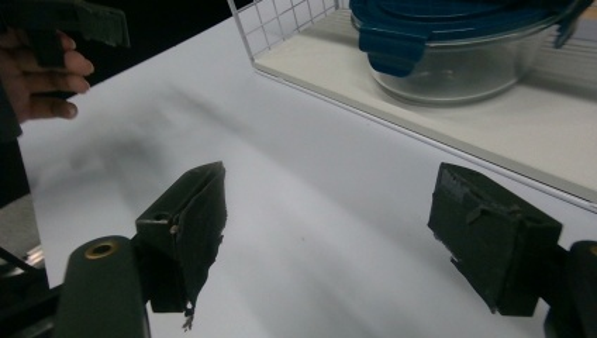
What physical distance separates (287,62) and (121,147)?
203 mm

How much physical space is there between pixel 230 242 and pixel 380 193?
109mm

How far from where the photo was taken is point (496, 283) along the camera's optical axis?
7.3 centimetres

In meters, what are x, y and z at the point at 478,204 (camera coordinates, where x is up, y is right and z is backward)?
(-0.009, 0.046, -0.078)

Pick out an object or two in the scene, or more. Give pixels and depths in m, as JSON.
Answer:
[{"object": "container", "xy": [456, 48], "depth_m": 0.187}]

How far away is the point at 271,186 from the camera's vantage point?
0.240 metres

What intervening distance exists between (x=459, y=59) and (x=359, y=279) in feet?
0.554

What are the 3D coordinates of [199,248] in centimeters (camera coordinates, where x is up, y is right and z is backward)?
(-2.0, -2.5, -7.8)

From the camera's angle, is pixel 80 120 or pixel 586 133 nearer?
pixel 586 133

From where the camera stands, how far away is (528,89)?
229mm

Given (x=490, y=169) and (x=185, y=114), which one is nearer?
(x=490, y=169)

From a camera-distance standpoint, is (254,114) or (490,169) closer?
(490,169)

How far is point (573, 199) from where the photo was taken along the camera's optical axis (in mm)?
174

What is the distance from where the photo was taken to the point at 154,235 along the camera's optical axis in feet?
0.220

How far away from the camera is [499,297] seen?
0.237 ft

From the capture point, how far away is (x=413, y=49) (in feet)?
0.619

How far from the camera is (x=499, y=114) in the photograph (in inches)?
8.57

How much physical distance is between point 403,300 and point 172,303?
12.9cm
